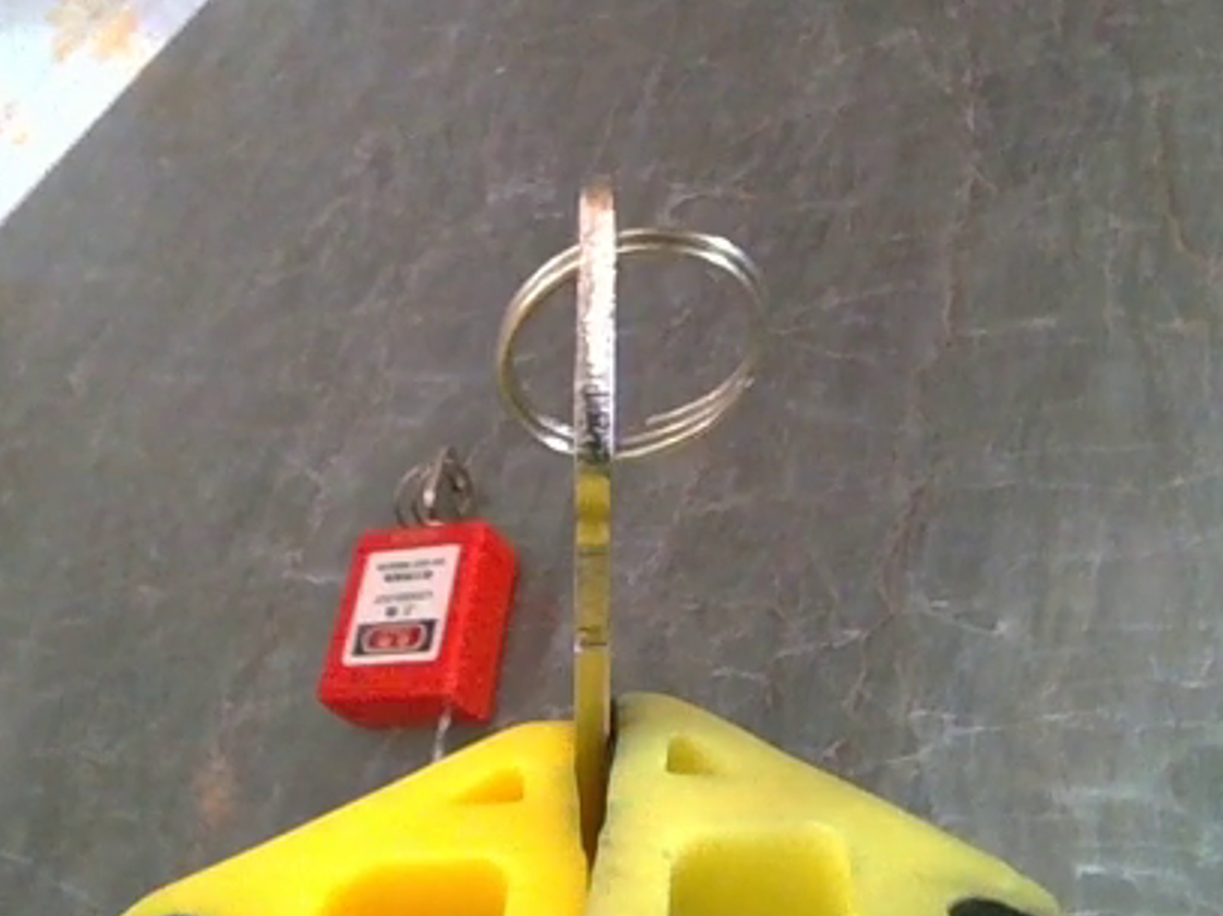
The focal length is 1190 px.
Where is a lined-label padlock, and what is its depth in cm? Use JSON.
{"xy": [434, 584], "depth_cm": 28.6}
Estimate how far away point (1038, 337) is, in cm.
28.1
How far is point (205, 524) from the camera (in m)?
0.367
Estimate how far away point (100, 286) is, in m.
0.490
